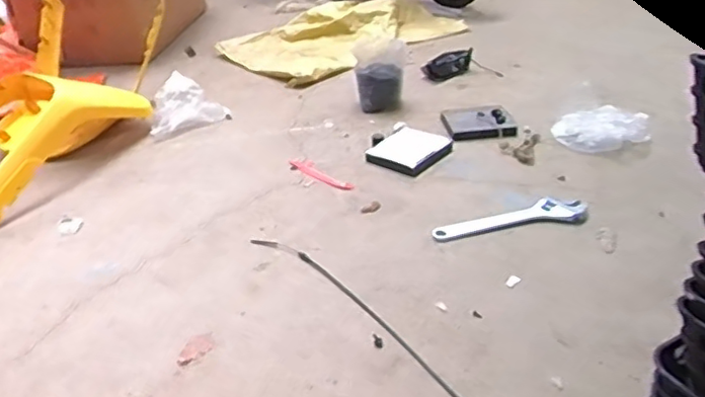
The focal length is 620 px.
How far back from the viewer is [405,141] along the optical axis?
1.718 m

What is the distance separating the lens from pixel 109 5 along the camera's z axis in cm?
236.7

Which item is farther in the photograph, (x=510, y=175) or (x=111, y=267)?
(x=510, y=175)

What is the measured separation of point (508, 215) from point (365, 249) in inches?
13.42

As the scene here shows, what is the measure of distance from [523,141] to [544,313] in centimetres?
71.6

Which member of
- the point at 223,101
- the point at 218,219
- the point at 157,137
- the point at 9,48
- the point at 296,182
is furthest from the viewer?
the point at 9,48

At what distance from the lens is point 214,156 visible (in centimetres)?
175.8

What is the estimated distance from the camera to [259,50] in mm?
2503

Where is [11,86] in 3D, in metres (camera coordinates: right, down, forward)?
(-0.947, -0.311, 1.738)

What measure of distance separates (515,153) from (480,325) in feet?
2.295

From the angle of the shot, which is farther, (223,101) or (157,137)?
(223,101)

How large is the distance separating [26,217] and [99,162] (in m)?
0.322

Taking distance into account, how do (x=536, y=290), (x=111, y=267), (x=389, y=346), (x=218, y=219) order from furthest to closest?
(x=218, y=219), (x=111, y=267), (x=536, y=290), (x=389, y=346)

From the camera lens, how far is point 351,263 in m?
1.309

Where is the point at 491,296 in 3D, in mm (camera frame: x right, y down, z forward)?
(267, 188, 1195)

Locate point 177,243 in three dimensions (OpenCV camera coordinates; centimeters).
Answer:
(-38.7, 10.0, 138.4)

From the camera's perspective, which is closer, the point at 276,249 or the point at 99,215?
the point at 276,249

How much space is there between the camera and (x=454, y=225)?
1.400m

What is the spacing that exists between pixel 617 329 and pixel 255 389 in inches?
24.22

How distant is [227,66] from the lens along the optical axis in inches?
96.84

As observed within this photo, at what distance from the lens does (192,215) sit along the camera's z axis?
58.31 inches

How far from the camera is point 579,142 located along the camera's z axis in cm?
167.0

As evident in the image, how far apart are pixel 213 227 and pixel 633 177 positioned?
1022 mm
